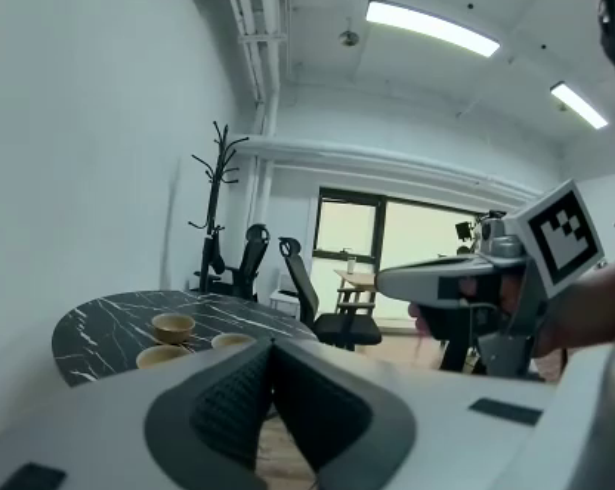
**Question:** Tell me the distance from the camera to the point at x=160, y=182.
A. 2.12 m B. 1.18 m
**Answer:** B

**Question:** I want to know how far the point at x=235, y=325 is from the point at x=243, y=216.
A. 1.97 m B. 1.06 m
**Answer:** A

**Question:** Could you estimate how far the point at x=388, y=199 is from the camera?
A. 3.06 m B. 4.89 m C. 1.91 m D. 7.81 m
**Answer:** A

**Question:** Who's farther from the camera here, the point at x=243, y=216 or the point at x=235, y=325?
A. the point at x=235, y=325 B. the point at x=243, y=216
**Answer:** B

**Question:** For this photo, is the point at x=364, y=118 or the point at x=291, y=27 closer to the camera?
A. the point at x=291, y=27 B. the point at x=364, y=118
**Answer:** A

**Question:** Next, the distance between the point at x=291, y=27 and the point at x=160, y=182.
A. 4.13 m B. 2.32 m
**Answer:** B

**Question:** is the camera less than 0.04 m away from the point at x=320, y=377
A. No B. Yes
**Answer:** A

